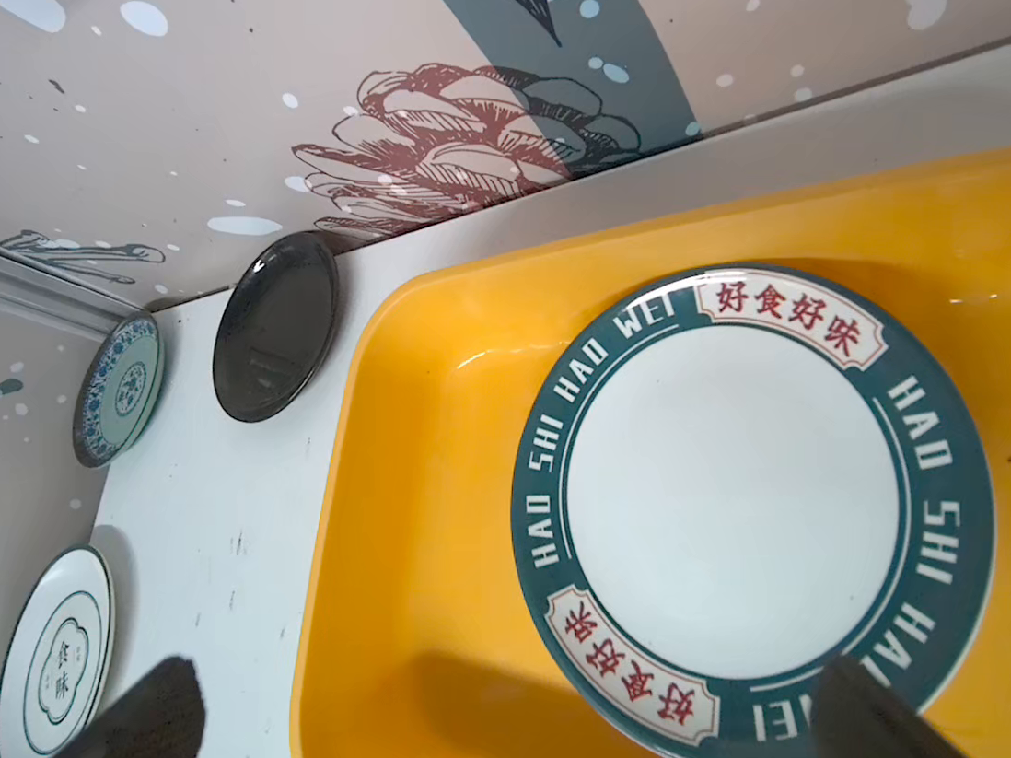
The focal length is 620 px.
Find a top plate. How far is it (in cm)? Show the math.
Pixel: (752, 500)
Opposite edges: (543, 636), (959, 396)
Span in pixels = √((959 − 543)² + (636 − 396)²) = 480 px
Actual span ≈ 18.0 cm
Depth = focal length × actual span / span in pixels = 620 × 18.0 / 480 = 23.2 cm
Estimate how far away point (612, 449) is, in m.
0.288
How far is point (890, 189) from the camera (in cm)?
21.9
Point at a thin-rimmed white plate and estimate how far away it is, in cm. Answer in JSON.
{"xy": [59, 650], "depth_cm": 54.7}
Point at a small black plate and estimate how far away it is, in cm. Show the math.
Pixel: (280, 320)
Opposite edges: (236, 418), (319, 235)
Span in pixels = √((319 − 236)² + (418 − 235)²) = 201 px
Actual span ≈ 15.1 cm
Depth = focal length × actual span / span in pixels = 620 × 15.1 / 201 = 46.6 cm
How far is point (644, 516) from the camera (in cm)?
27.0
